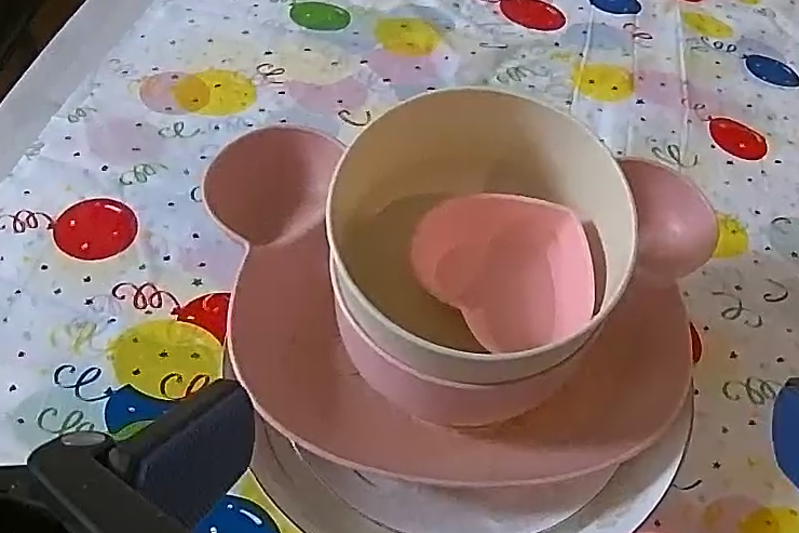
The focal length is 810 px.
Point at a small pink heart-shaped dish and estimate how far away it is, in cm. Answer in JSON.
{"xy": [512, 255], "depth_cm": 32.7}
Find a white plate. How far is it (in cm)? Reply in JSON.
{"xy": [587, 528], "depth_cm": 31.1}
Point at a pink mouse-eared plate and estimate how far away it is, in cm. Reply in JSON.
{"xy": [274, 190], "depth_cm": 38.2}
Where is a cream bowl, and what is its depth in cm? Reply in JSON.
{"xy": [363, 209], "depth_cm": 30.8}
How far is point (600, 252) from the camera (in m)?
0.319
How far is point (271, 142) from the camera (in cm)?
38.6
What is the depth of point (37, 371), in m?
0.335
